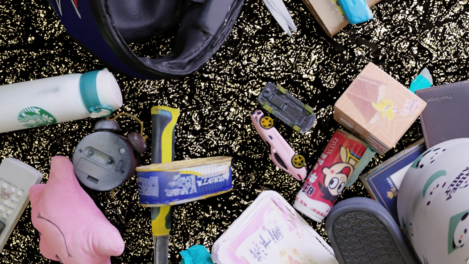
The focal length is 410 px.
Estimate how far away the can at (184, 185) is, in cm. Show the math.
Edges: (138, 187), (231, 176)
Physical size ~ 12.9 cm
Apparent size = sqrt((231 - 138)**2 + (187 - 176)**2) = 94 px
Depth = focal length * physical size / apparent size = 410 * 12.9 / 94 = 56.3 cm
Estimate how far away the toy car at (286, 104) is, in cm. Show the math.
Edges: (261, 89), (312, 126)
Physical size ~ 9.3 cm
Apparent size = sqrt((312 - 261)**2 + (126 - 89)**2) = 63 px
Depth = focal length * physical size / apparent size = 410 * 9.3 / 63 = 60.5 cm
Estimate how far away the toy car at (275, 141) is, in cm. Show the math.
Edges: (250, 116), (305, 176)
Physical size ~ 12.0 cm
Apparent size = sqrt((305 - 250)**2 + (176 - 116)**2) = 81 px
Depth = focal length * physical size / apparent size = 410 * 12.0 / 81 = 60.7 cm
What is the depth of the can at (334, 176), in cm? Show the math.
Edges: (354, 136), (306, 216)
Physical size ~ 13.8 cm
Apparent size = sqrt((354 - 306)**2 + (216 - 136)**2) = 93 px
Depth = focal length * physical size / apparent size = 410 * 13.8 / 93 = 60.8 cm
